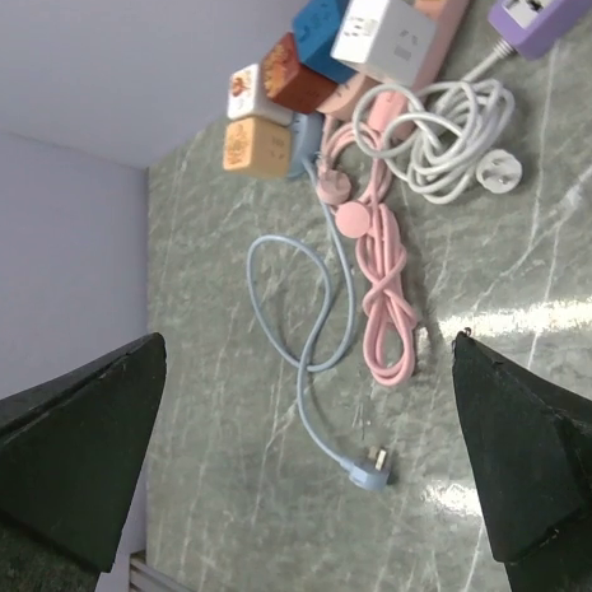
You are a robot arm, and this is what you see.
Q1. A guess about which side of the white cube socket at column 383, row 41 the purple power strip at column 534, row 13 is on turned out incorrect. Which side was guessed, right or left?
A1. Left.

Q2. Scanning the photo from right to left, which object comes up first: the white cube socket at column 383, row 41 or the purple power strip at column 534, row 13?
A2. The purple power strip.

